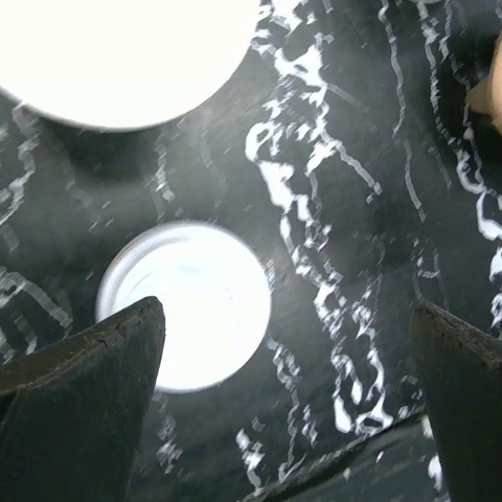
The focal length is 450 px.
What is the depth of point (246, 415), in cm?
27.4
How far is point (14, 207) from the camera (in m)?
0.217
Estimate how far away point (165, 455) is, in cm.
25.9
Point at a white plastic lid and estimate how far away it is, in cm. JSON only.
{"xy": [188, 266], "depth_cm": 23.8}
